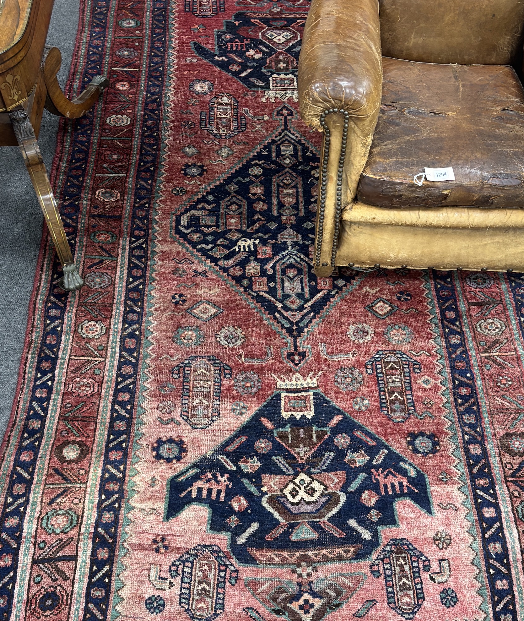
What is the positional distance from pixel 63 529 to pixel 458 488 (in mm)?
1121

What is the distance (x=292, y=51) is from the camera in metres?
3.34

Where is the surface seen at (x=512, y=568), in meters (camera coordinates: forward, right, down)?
(1.86, 0.68, 0.70)

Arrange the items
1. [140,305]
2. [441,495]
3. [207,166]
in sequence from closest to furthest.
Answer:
1. [441,495]
2. [140,305]
3. [207,166]

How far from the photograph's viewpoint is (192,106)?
3097mm

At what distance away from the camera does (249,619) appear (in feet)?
5.84

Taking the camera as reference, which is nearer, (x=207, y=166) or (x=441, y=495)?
(x=441, y=495)

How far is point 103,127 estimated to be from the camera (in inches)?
119

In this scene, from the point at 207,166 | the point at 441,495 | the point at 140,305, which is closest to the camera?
the point at 441,495

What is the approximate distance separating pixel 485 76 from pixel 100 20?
190 centimetres

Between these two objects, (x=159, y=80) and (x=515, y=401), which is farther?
(x=159, y=80)

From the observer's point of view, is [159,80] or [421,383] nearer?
[421,383]

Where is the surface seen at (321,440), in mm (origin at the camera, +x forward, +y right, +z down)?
(2114, 181, 394)

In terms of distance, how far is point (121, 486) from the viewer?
2020 millimetres

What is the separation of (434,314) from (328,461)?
678 millimetres

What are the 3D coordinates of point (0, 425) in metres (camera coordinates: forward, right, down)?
(2.15, -0.79, 0.35)

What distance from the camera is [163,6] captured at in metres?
3.55

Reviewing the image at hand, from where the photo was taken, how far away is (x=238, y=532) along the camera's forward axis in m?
1.93

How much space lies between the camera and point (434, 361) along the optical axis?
2.29 metres

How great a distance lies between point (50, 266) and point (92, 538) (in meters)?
1.03

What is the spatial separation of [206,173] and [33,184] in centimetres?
69

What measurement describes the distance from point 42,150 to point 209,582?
188 cm

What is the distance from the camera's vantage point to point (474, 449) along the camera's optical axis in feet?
6.85
